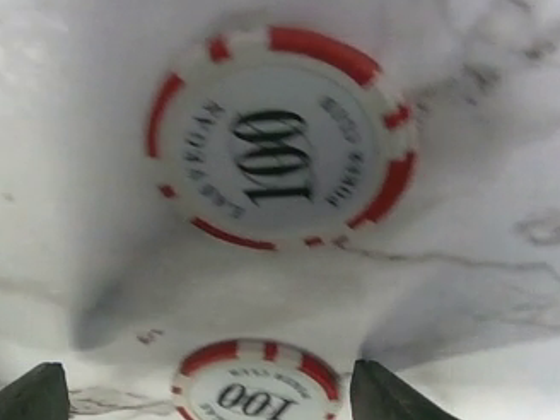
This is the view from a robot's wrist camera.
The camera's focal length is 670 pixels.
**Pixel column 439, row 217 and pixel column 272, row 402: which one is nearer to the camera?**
pixel column 439, row 217

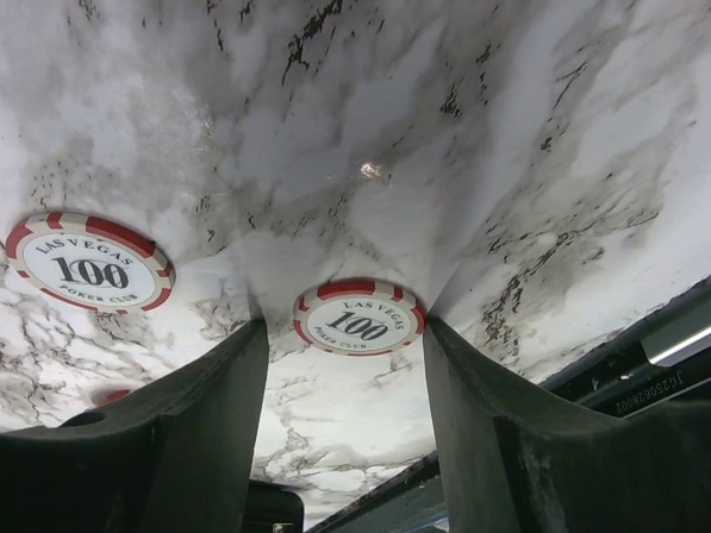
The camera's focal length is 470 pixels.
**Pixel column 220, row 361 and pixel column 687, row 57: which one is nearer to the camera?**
pixel column 687, row 57

